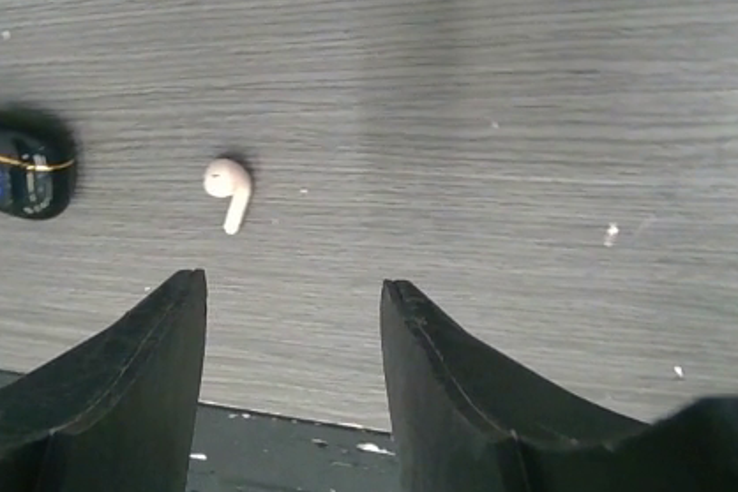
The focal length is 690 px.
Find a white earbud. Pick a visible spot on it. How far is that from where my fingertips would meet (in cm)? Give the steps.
Where the fingertips would meet: pixel (289, 292), depth ≈ 14.9 cm
White earbud: pixel (226, 178), depth ≈ 26.5 cm
Ahead = object depth - fingertip depth = 26.5 - 14.9 = 11.6 cm
Right of the fingertips ≈ -2.6 cm
Down from the fingertips ≈ -3.0 cm
Total distance = √(ahead² + right² + down²) = √(11.6² + (-2.6)² + (-3.0)²) = 12.3 cm
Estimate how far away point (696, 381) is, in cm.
23.9
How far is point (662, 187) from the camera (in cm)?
22.1
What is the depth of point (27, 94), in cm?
29.6
